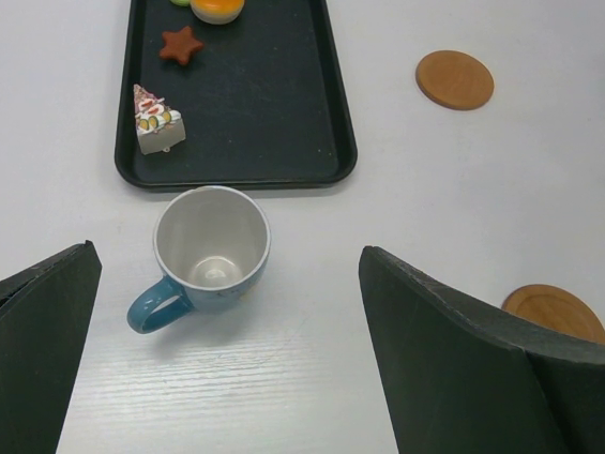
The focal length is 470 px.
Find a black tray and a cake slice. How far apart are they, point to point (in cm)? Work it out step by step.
Black tray: pixel (256, 92), depth ≈ 52.6 cm
Cake slice: pixel (157, 119), depth ≈ 45.5 cm
Gap in the image plane ≈ 10.7 cm
Depth gap = 52.6 - 45.5 = 7.1 cm
Distance = √(gap in the image plane² + depth gap²) = √(10.7² + 7.1²) = 12.8 cm
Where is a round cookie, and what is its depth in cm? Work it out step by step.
Position in the image: (454, 79)
Edges: (416, 69), (492, 91)
Size in the image = √((492 - 416)² + (91 - 69)²) = 79 px
Actual size ≈ 9.0 cm
Depth = focal length × actual size / size in the image = 470 × 9.0 / 79 = 53.5 cm
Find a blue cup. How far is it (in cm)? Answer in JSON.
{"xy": [211, 231], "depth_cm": 38.4}
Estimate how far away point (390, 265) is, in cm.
12.2
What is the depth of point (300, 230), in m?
0.444
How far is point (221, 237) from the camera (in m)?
0.390
